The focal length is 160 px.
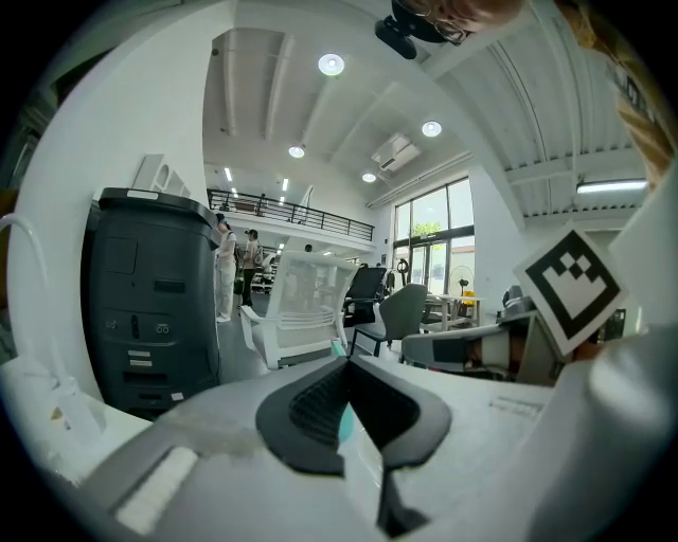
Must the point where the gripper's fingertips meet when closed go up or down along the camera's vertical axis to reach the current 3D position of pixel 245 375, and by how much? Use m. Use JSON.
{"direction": "down", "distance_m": 0.692}

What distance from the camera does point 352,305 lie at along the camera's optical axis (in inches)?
64.94

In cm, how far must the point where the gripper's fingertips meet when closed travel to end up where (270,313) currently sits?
63.3

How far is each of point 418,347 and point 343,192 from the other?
21.264 ft

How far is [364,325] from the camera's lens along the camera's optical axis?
1289 mm

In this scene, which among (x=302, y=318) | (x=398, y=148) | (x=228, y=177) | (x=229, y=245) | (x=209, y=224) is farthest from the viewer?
(x=228, y=177)

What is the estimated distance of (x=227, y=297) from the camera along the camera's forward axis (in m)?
2.017

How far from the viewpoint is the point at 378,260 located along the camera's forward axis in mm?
6023

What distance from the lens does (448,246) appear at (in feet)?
13.349

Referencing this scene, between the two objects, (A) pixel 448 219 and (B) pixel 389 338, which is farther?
(A) pixel 448 219

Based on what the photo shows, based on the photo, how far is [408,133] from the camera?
11.071 feet

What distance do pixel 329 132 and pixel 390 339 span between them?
18.634 feet

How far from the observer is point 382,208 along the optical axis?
590.7cm

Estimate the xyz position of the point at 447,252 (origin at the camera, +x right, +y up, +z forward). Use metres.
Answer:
(3.009, 0.591, 4.086)

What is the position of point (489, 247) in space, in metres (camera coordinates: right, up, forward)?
(3.398, 0.598, 2.891)

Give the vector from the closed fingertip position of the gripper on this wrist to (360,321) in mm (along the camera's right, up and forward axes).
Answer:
(159, -389, 1311)

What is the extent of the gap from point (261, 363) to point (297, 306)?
34.39 inches

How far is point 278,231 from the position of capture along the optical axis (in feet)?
16.019

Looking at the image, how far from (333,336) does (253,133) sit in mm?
6622

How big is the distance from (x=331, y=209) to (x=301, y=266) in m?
5.667

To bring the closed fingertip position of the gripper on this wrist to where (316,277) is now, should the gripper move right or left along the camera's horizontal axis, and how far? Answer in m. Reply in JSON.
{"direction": "left", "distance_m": 0.129}

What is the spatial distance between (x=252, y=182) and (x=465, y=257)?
23.593 feet

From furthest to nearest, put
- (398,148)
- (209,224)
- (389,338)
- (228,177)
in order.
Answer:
(228,177), (398,148), (389,338), (209,224)

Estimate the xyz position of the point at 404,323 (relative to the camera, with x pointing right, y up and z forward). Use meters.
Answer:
(0.424, -0.348, 1.034)

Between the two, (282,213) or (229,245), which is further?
(282,213)

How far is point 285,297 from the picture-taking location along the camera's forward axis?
0.672 m

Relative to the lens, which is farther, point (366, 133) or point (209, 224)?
point (366, 133)
